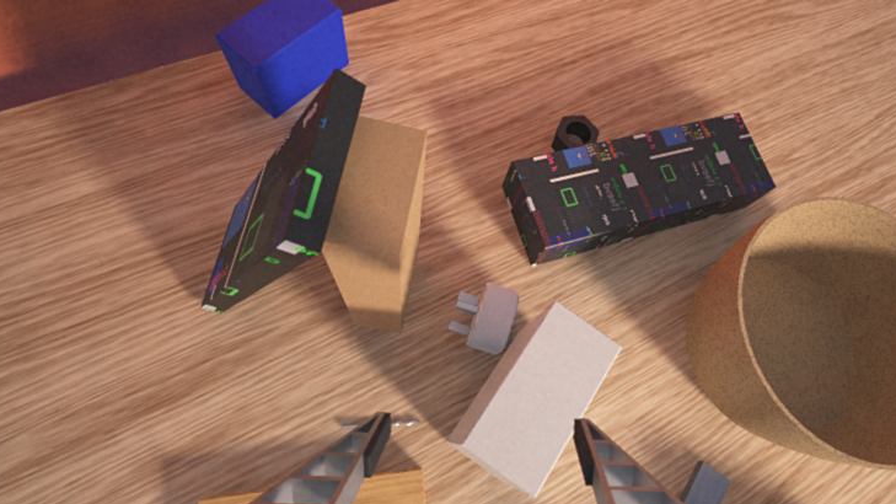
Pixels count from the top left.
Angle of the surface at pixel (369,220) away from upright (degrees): 90
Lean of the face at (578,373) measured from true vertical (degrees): 90
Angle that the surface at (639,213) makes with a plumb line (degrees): 90
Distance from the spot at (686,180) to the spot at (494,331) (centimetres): 19
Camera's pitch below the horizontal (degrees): 69
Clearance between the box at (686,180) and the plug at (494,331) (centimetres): 3
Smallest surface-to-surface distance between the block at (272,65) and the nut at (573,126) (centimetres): 17
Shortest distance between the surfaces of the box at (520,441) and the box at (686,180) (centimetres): 5
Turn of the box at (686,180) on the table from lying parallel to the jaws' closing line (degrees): 20
